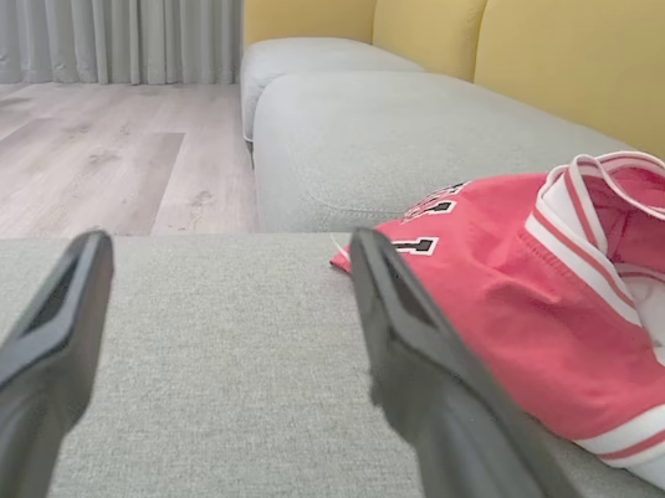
viewer distance to the spot at (37, 139) (cm) = 218.4
the spot at (334, 354) camera distance (cm) = 33.7
distance from the spot at (37, 139) to the spot at (280, 339) (cm) = 219.7
foreground pick, the spot at (280, 339) vs the spot at (68, 163) = spot at (280, 339)
distance between the spot at (334, 354) and the spot at (68, 163) (cm) = 185.1
closer to camera (the spot at (380, 19) vs the spot at (609, 332)) = spot at (609, 332)
est. distance the spot at (609, 332) to the spot at (73, 470) (cm) = 24.7
